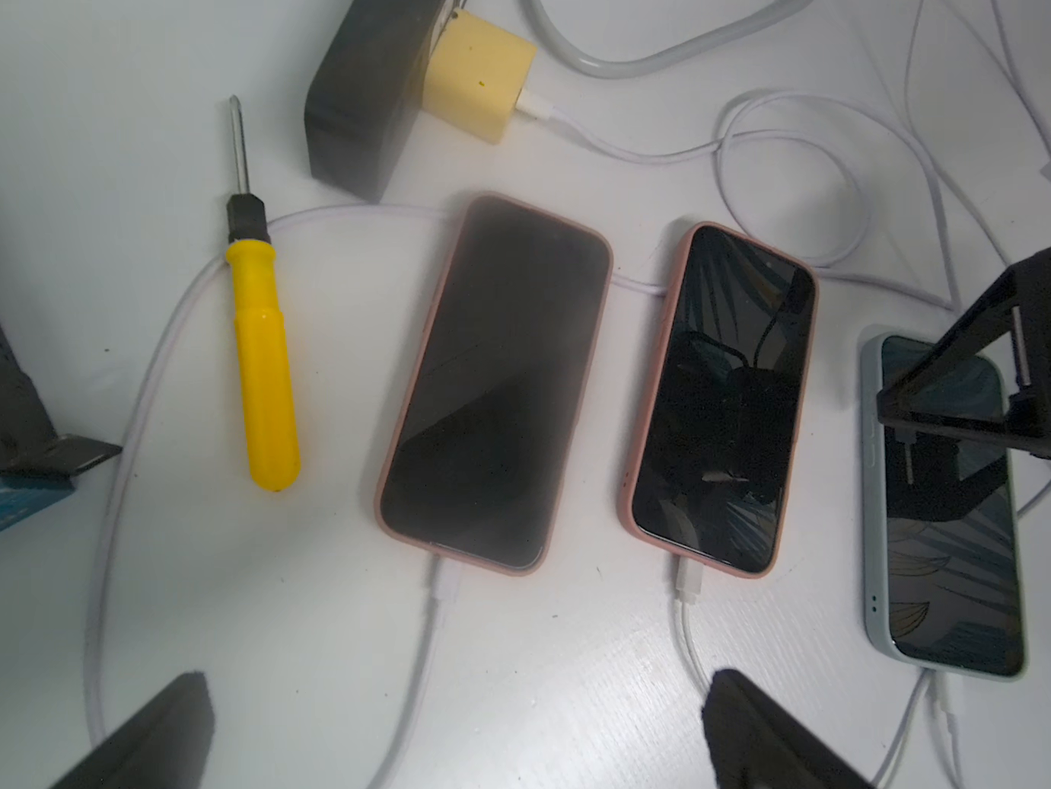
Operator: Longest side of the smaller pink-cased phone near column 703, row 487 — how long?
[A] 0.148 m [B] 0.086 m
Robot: [A]
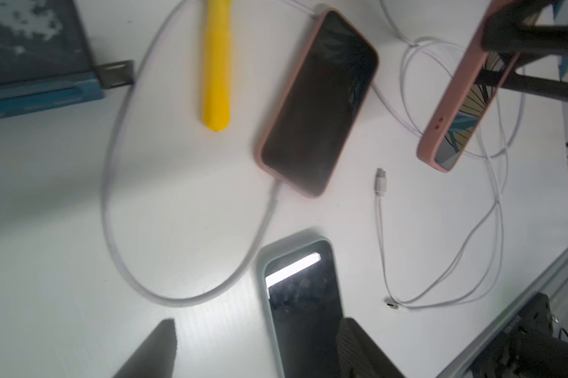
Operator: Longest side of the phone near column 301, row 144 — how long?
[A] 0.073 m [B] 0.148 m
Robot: [B]
